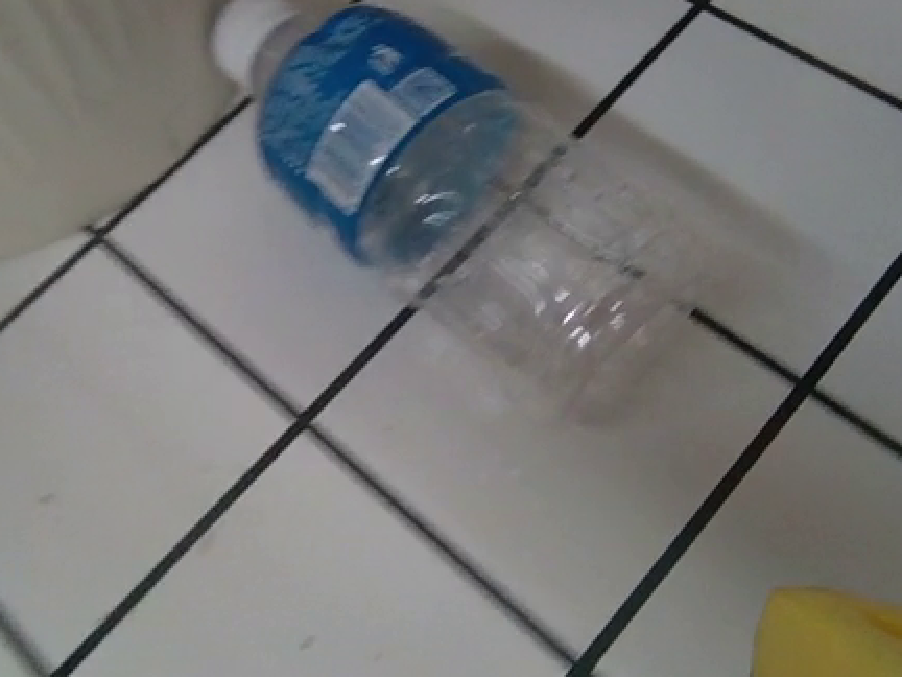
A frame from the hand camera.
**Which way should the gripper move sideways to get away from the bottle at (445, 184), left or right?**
Left

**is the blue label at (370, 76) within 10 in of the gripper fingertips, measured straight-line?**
Yes

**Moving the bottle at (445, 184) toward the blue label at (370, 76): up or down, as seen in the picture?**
Up

